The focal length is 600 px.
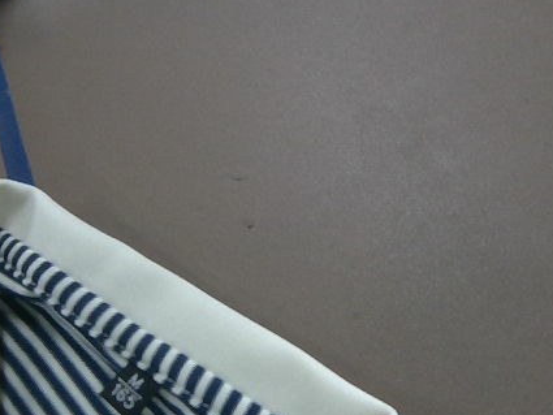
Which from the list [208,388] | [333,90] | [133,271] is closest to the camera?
[208,388]

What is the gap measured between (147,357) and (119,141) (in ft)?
0.321

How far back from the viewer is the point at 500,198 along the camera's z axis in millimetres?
205

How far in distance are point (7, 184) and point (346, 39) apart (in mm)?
147

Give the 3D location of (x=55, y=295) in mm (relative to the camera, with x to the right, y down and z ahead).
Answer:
(-75, 30, 206)

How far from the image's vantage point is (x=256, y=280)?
0.208m

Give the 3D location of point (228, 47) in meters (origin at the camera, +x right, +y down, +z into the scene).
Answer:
(-0.021, -0.071, 0.265)

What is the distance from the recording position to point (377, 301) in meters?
0.196

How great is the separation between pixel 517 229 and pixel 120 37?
0.195m

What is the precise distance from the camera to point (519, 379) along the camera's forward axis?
6.92 inches

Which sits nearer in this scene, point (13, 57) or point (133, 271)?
point (133, 271)

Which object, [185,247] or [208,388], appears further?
[185,247]

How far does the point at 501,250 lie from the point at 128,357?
0.411 feet

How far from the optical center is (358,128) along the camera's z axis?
23.0cm

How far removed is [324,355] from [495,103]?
0.114 m

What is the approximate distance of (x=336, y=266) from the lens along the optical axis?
0.672 ft

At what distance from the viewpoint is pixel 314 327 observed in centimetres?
19.6

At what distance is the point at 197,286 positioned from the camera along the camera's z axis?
0.696ft

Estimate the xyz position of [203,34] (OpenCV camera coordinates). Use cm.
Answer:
(-3.3, -7.9, 27.2)

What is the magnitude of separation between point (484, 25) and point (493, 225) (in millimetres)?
92

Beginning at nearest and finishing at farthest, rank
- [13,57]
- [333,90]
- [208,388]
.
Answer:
[208,388]
[333,90]
[13,57]

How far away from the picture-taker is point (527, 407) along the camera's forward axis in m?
0.172

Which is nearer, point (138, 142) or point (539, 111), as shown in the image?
point (539, 111)
